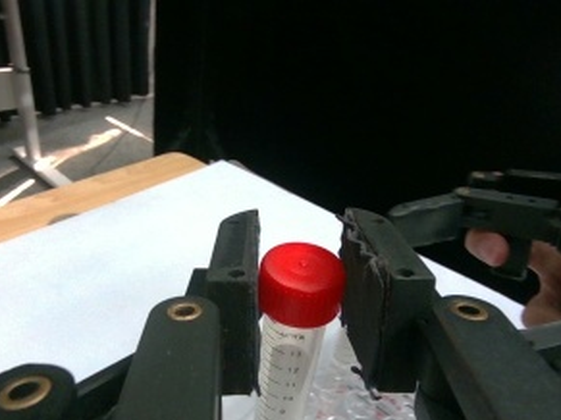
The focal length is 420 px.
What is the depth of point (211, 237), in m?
0.473
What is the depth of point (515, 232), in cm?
21.0
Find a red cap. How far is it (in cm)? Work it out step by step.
Pixel: (299, 268)
Edges: (301, 243), (301, 326)
Apparent span = 326 − 243 = 83 px
Real span ≈ 1.9 cm
Depth = focal length × real span ÷ apparent span = 420 × 1.9 ÷ 83 = 9.6 cm
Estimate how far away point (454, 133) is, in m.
0.932
